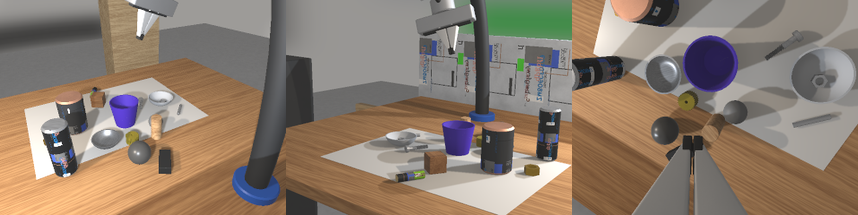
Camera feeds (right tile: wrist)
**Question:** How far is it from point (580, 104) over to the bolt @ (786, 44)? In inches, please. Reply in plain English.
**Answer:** Measured in 3D, the distance from point (580, 104) to the bolt @ (786, 44) is 18.8 in.

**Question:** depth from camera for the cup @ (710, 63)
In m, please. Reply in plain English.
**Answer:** In camera coordinates, the cup @ (710, 63) has a depth of 0.395 m.

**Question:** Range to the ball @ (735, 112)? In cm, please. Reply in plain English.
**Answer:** The estimated depth of the ball @ (735, 112) from the camera is 37.2 cm.

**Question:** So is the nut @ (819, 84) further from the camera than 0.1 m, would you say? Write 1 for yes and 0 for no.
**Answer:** 1

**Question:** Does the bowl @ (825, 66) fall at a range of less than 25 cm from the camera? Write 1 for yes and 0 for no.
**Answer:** 0

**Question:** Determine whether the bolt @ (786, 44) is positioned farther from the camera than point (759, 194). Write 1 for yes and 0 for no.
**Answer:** 0

